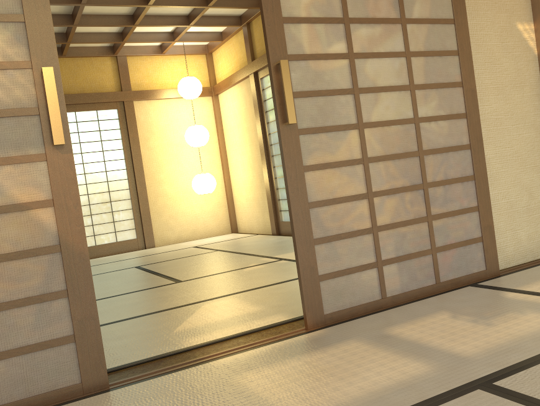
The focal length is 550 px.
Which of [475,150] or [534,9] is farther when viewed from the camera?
[534,9]

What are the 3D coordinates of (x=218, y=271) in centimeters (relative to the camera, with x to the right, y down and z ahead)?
(-46, 61, 496)

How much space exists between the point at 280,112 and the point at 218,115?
634cm

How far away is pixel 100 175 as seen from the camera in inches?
319

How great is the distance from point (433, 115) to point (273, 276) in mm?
1847

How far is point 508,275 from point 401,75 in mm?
1308

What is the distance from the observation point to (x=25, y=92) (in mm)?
2150

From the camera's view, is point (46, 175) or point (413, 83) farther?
point (413, 83)

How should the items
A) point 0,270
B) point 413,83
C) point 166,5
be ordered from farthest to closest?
point 166,5 > point 413,83 > point 0,270

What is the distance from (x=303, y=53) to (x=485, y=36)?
138cm

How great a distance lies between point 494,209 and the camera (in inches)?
133

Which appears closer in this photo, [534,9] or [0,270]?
[0,270]

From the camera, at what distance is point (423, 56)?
302cm

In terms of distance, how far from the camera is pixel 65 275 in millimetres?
2186

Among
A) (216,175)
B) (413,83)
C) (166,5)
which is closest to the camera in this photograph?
(413,83)

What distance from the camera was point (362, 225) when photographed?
9.24 feet

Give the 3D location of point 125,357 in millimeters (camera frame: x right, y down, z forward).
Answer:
(-687, 733, 2641)

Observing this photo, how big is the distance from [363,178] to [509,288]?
0.96 m

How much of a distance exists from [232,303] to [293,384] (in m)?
1.58

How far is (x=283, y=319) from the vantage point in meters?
2.90

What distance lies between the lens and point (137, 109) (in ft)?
27.4

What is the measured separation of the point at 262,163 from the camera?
762cm

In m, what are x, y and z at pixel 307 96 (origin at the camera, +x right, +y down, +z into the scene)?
(0.18, -0.52, 2.69)
